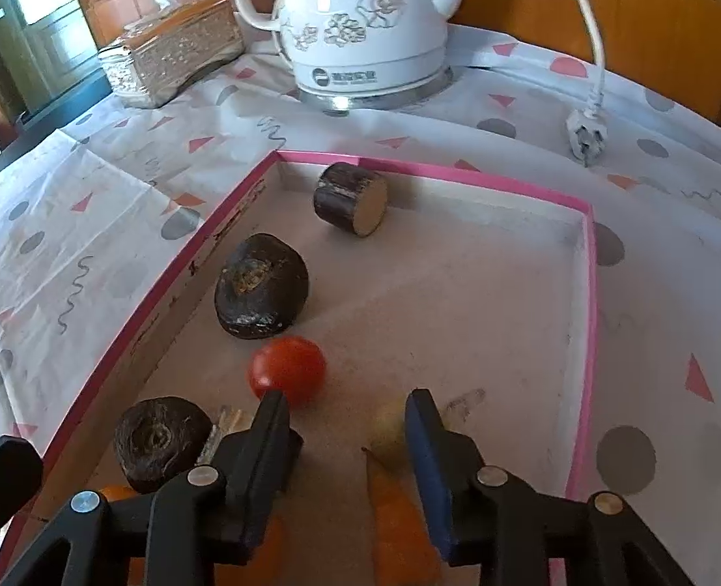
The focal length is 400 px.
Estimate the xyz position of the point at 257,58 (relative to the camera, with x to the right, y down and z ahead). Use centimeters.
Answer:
(-12.8, -29.7, 43.4)

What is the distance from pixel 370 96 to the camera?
0.31 meters

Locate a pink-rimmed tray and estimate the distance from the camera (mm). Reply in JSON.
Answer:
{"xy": [590, 294], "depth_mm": 145}

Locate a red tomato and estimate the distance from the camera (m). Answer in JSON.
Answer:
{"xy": [288, 369], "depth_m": 0.145}

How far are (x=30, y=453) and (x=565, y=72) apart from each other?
0.43 m

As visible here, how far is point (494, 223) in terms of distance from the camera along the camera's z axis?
0.21 meters

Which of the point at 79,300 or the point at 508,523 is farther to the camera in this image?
the point at 79,300

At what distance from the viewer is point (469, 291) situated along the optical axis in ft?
0.61

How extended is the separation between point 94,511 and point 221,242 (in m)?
0.17

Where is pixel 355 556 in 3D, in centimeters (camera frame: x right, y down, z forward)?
(-0.1, 9.4, 12.1)

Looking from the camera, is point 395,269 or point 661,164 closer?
point 395,269

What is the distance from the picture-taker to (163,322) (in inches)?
7.05

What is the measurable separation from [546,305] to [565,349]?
2.4 cm

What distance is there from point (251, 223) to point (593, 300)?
18.3 centimetres

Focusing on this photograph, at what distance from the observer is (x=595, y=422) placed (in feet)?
0.46

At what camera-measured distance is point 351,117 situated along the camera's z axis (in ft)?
0.99

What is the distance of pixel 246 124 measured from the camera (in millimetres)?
312

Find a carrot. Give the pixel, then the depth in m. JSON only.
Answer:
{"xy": [402, 529], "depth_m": 0.113}

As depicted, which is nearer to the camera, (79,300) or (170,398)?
(170,398)

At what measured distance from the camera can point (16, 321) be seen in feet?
0.70
